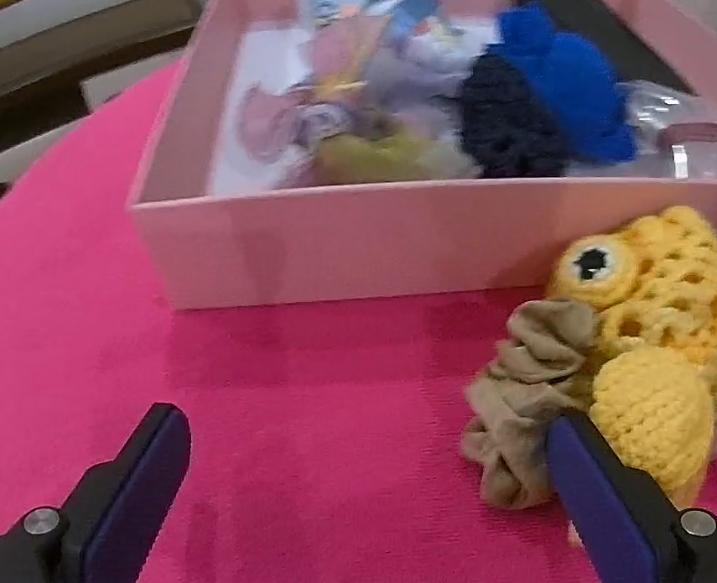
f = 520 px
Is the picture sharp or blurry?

Somewhat blurry.

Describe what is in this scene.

A pink open box holding several soft, colourful items sits on a bright pink surface. In front of it are a tan scrunchie and a yellow crocheted item with a black and white eye. The two dark tips of a gripper show at the bottom of the view.

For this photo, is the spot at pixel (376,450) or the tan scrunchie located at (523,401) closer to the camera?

the tan scrunchie located at (523,401)

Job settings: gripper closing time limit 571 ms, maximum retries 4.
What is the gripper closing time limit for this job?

The gripper closing time limit is 571 ms.

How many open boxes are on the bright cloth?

One open box.

